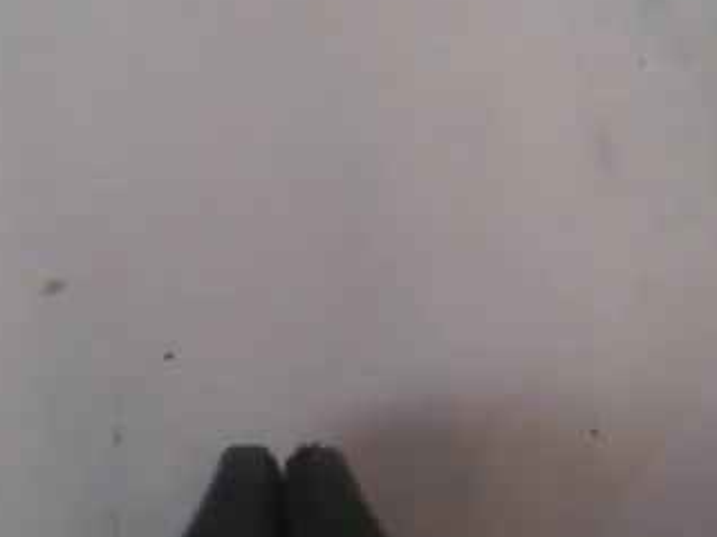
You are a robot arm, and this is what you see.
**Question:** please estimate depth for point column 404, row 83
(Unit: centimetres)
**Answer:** Its depth is about 15.5 centimetres.

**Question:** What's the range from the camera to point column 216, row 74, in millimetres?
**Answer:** 144 millimetres.

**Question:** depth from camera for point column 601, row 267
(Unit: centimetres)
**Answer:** About 15.9 centimetres from the camera.

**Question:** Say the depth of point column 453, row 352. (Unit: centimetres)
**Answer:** Depth: 14.6 centimetres.

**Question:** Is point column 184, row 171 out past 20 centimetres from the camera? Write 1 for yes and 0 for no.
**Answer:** 0

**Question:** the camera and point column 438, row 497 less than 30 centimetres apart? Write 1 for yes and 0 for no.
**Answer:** 1

